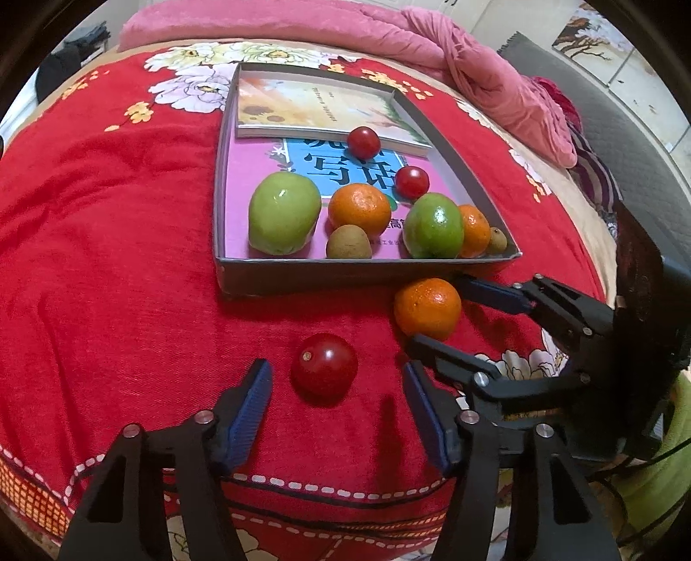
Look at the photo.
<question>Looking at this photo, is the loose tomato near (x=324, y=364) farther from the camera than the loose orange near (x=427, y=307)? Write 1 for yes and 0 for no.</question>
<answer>0</answer>
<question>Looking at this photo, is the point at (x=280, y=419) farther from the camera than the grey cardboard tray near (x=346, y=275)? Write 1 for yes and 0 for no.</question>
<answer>0</answer>
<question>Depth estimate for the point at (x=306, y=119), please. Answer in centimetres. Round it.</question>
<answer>21 centimetres.</answer>
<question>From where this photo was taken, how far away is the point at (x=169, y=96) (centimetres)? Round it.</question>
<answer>18 centimetres.</answer>
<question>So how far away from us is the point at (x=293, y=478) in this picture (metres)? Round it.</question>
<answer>0.11 metres.</answer>
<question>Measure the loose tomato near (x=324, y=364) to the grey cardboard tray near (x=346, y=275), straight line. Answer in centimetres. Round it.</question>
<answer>5 centimetres.</answer>
